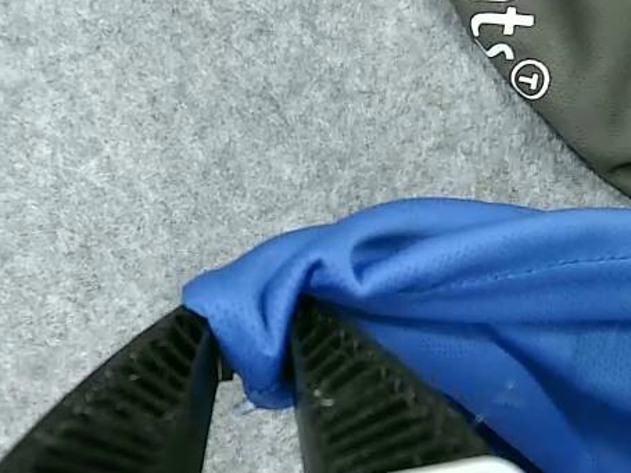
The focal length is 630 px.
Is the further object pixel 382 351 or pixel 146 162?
pixel 146 162

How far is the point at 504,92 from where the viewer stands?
0.200 meters

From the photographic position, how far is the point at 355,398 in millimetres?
98

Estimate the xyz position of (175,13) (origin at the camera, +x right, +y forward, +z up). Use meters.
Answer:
(-0.044, 0.192, 0.070)

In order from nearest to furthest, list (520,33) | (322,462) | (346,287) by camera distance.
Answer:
(322,462)
(346,287)
(520,33)

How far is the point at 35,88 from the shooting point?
0.193 metres

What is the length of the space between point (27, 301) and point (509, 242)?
151mm

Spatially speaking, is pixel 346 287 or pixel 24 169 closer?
pixel 346 287

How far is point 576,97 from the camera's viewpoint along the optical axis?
18.7cm

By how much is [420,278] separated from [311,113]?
0.273 feet

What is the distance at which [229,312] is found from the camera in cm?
11.9

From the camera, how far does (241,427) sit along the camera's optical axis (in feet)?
0.684

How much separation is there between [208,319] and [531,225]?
7.0 cm

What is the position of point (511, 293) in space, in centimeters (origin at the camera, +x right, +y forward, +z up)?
(4.3, 14.3, -1.2)

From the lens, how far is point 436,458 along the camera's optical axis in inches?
3.39

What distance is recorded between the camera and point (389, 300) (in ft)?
0.452

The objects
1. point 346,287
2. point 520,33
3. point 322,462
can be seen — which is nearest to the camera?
point 322,462

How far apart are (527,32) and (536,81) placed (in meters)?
0.015

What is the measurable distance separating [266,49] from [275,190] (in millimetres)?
45

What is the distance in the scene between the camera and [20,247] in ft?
0.653

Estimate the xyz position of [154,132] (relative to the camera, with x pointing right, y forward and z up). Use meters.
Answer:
(-0.051, 0.196, 0.033)

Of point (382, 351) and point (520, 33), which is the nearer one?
point (382, 351)

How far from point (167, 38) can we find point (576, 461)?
167 mm
